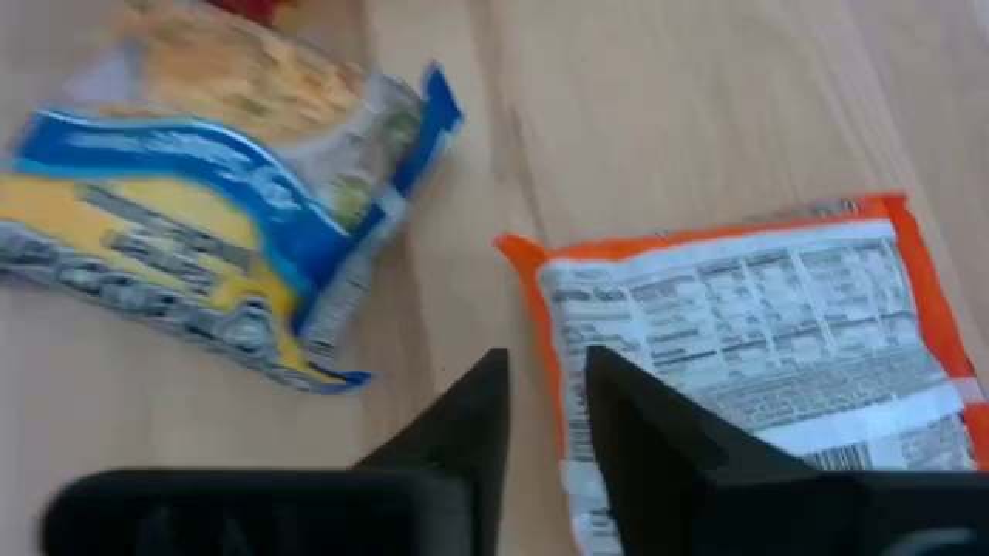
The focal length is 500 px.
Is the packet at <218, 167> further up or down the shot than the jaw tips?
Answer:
up
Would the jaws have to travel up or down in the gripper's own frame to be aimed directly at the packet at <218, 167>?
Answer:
up
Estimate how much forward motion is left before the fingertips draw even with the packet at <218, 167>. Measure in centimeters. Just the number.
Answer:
5.5
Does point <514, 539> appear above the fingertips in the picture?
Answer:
no
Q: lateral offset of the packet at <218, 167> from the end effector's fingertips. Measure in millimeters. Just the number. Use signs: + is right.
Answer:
-94
